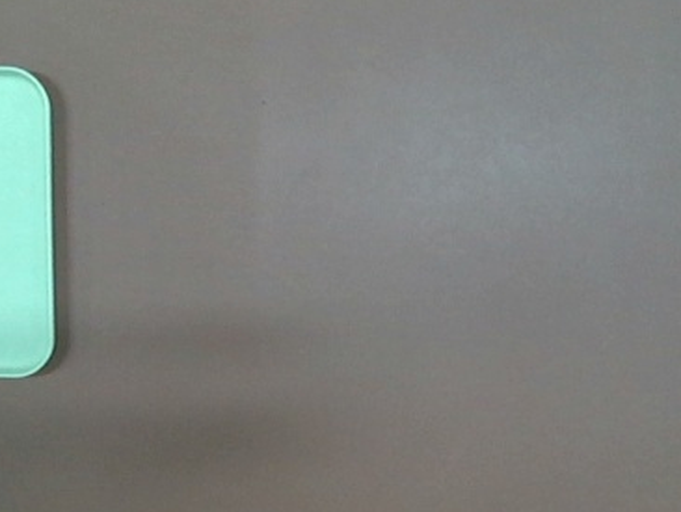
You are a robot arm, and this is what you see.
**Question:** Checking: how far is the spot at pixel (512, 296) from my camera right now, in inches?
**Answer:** 24.6 inches

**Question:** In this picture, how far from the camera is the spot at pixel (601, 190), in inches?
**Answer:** 24.4 inches

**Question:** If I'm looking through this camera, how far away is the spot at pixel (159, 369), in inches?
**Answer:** 24.7 inches

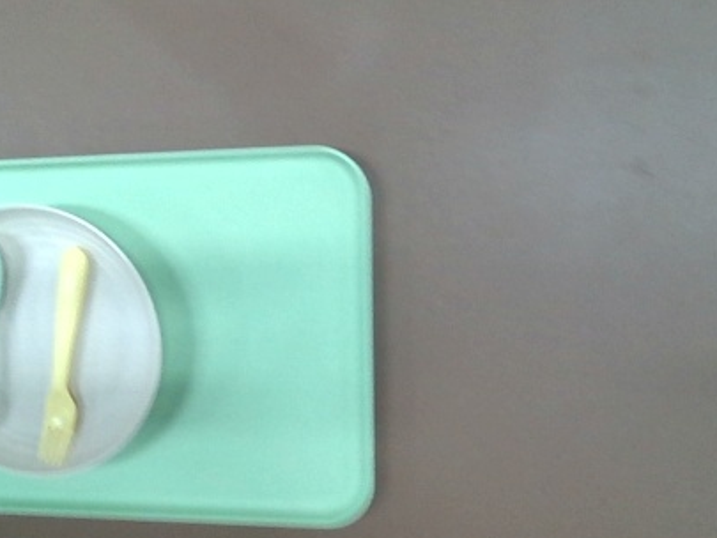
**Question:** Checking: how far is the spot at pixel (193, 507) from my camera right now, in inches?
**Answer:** 19.3 inches

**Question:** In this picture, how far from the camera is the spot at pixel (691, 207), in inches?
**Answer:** 17.8 inches

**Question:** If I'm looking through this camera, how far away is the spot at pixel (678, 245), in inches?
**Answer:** 17.9 inches

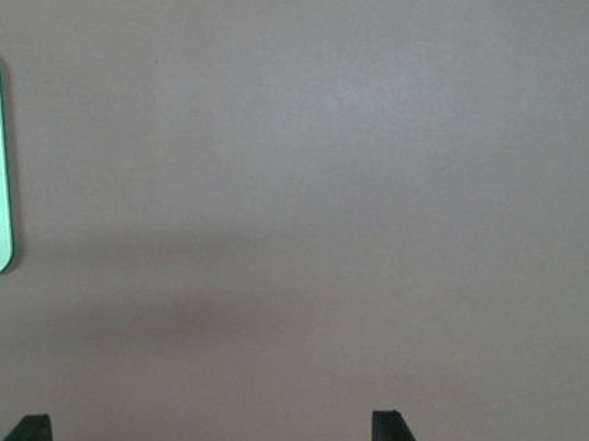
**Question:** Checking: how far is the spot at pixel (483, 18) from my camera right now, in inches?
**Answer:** 24.0 inches

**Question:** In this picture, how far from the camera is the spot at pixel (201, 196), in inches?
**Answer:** 24.3 inches

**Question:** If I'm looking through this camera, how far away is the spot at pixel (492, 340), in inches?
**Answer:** 25.7 inches

